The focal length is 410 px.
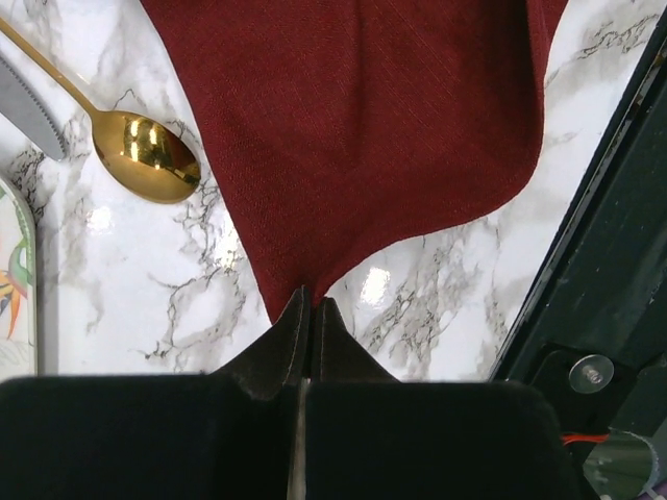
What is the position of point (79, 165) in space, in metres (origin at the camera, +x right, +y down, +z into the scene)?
(-0.138, -0.049, 0.218)

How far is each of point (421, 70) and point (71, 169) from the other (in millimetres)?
192

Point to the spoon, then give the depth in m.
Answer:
[156, 157], 0.210 m

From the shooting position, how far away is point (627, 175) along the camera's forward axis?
232 mm

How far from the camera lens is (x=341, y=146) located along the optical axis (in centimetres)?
20.7

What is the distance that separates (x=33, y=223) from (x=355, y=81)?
187 millimetres

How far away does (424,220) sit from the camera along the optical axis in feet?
0.72

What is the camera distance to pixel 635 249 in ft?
0.81

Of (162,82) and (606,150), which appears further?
(606,150)

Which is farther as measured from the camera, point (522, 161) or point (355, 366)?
point (522, 161)

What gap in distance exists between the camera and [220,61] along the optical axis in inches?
7.71

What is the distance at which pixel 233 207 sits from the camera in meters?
0.21

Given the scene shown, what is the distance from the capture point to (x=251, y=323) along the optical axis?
25.4 cm

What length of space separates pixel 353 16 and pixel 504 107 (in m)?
0.09

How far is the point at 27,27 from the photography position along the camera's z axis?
7.72 inches

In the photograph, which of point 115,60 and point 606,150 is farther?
point 606,150

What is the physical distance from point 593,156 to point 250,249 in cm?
19.8

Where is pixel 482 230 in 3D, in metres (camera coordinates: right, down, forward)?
(0.086, -0.014, 0.240)
